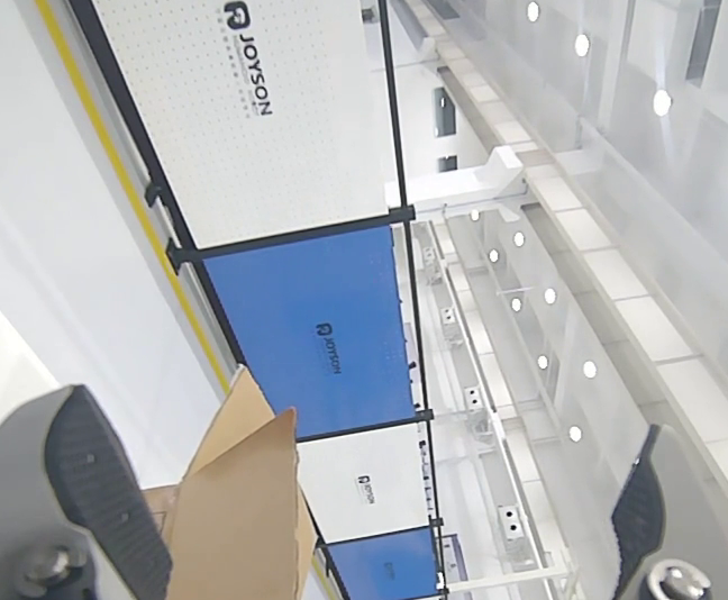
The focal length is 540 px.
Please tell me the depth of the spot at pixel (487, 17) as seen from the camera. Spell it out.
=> nine hundred thirty-three centimetres
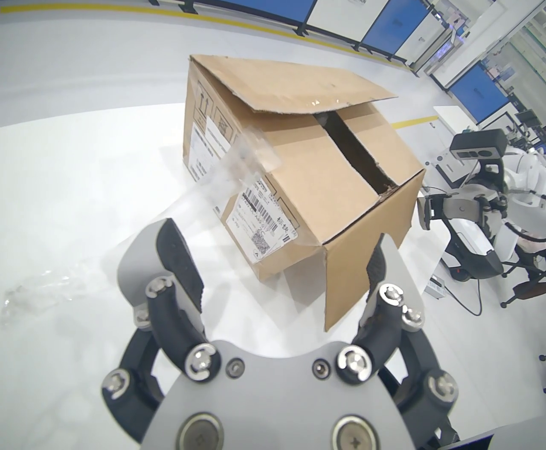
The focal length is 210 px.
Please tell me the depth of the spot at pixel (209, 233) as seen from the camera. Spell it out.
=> thirty-one centimetres
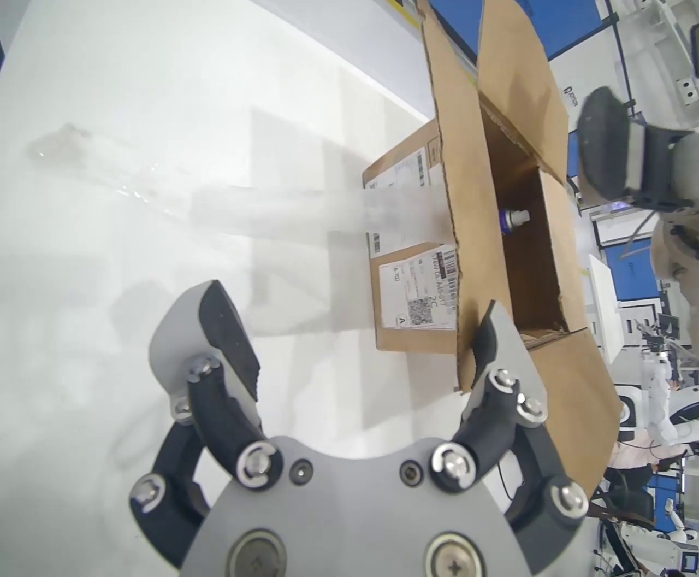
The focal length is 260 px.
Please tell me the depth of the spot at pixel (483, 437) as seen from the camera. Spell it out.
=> seven centimetres
